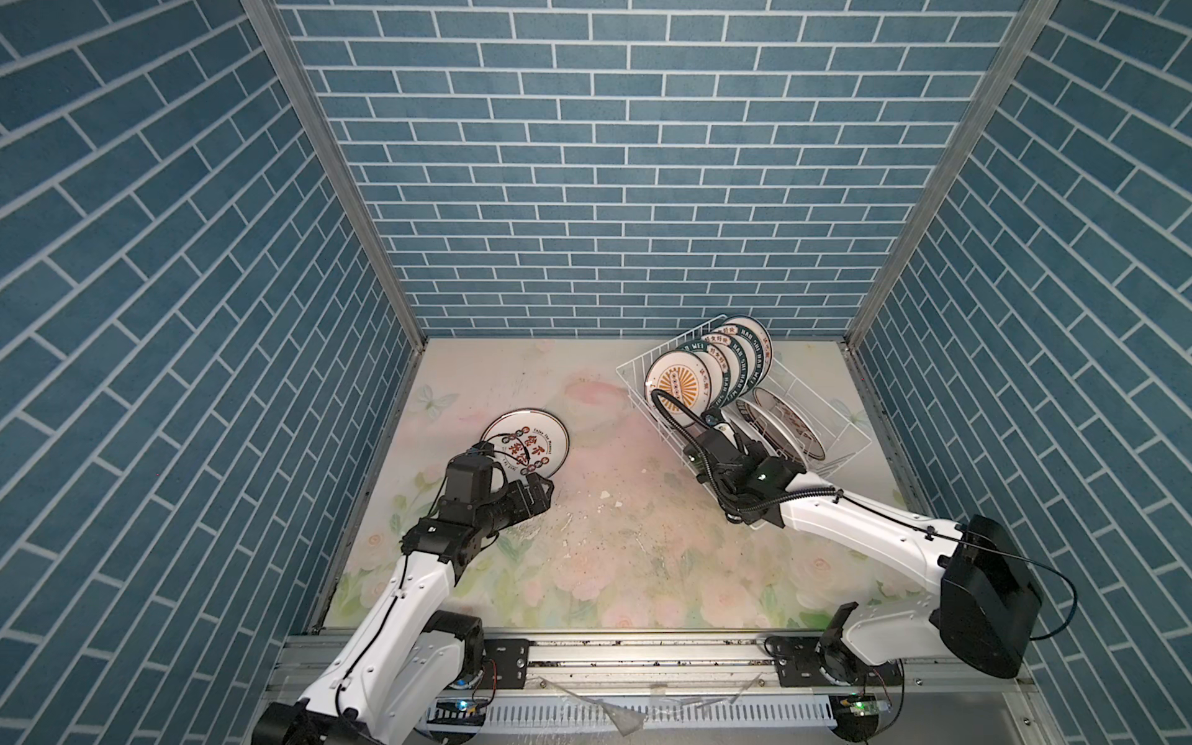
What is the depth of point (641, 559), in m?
0.866
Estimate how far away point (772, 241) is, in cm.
104.4
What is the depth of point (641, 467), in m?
0.993
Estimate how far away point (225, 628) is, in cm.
64.9
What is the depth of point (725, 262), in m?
1.086
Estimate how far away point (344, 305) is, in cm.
94.4
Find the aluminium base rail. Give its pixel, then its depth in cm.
(500, 660), 74.8 cm
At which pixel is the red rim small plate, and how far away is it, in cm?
(765, 339), 102.9 cm
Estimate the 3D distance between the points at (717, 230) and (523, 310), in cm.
52.6
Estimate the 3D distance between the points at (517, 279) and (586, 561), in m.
0.673
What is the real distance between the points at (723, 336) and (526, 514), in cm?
59.9
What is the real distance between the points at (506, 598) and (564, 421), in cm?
38.4
